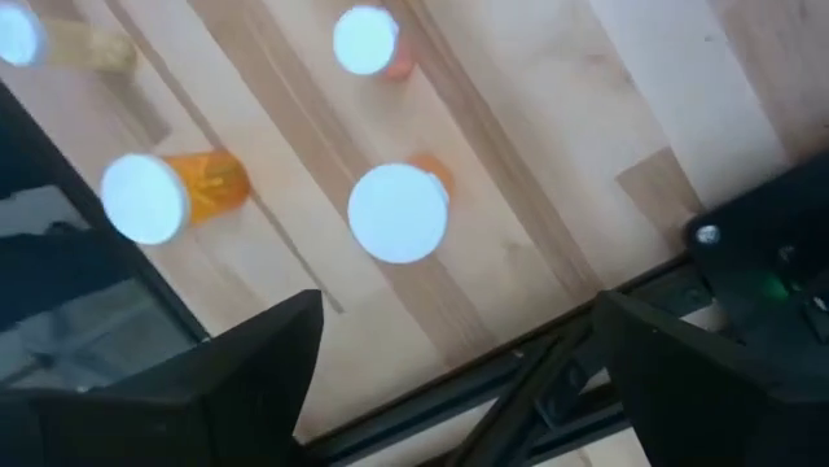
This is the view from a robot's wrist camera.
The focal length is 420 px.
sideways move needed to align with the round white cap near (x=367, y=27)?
My estimate is 32 mm left.
